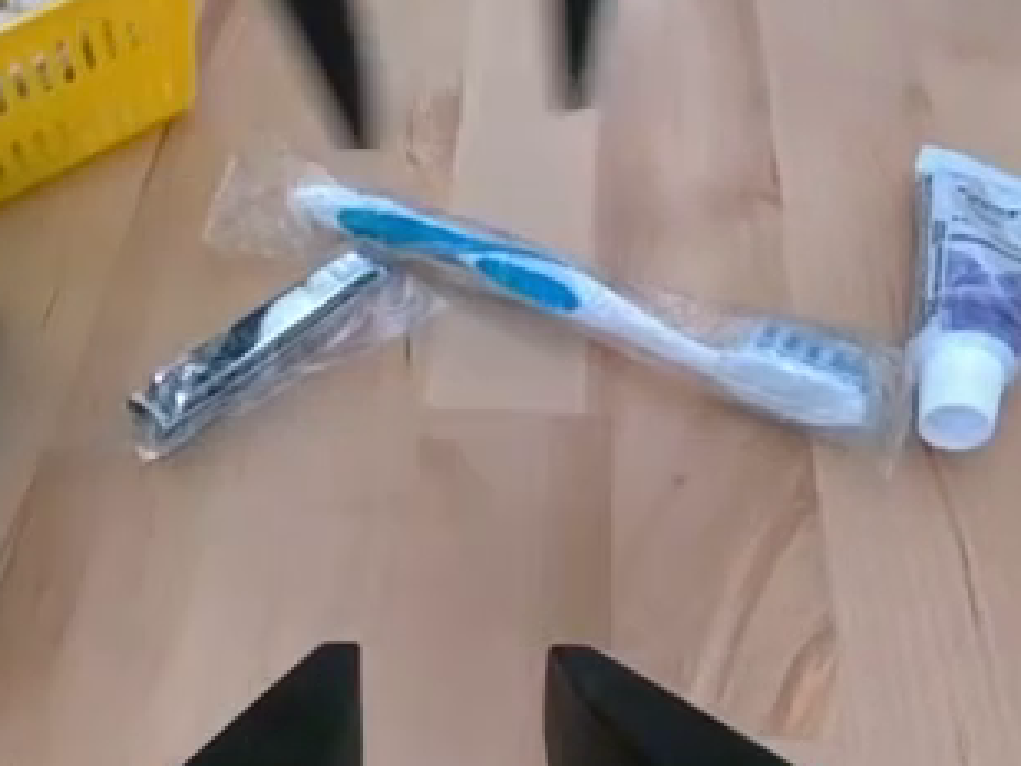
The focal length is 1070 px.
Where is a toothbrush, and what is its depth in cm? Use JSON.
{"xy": [791, 368], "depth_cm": 24.5}
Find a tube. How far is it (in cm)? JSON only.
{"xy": [989, 209], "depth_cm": 27.4}
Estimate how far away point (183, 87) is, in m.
0.323
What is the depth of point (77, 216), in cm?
31.3
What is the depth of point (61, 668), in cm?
23.0
